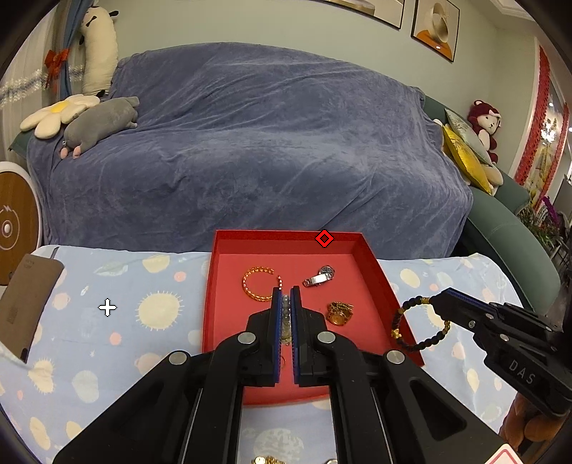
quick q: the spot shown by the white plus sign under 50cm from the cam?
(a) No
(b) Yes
b
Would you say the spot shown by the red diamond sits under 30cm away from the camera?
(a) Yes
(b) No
b
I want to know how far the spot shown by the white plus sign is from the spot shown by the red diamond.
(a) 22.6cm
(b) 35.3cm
b
